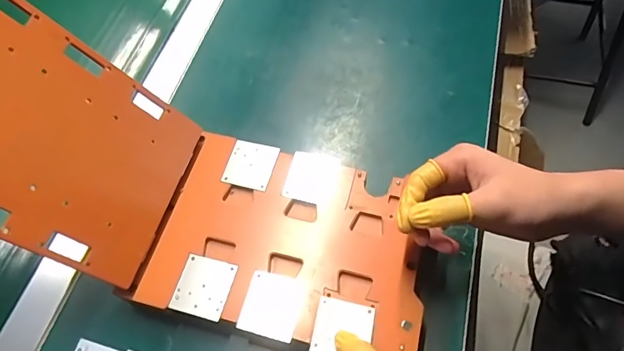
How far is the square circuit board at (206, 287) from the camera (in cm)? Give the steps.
Endpoints: (212, 258), (191, 315)
Actual size: about 5.0 cm
Size in pixels = sqrt((212 - 191)^2 + (315 - 258)^2) = 61 px
Focal length: about 440 px
Depth = focal length * actual size / size in pixels = 440 * 5.0 / 61 = 36.1 cm
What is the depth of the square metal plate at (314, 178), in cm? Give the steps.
Endpoints: (319, 153), (303, 202)
Actual size: about 4.7 cm
Size in pixels = sqrt((319 - 303)^2 + (202 - 153)^2) = 52 px
Depth = focal length * actual size / size in pixels = 440 * 4.7 / 52 = 39.8 cm
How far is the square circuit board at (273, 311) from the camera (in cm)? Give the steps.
Endpoints: (282, 274), (263, 336)
Actual size: about 5.2 cm
Size in pixels = sqrt((282 - 263)^2 + (336 - 274)^2) = 65 px
Depth = focal length * actual size / size in pixels = 440 * 5.2 / 65 = 35.2 cm
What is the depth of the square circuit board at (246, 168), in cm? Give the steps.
Endpoints: (258, 143), (242, 187)
Actual size: about 4.4 cm
Size in pixels = sqrt((258 - 242)^2 + (187 - 143)^2) = 47 px
Depth = focal length * actual size / size in pixels = 440 * 4.4 / 47 = 41.2 cm
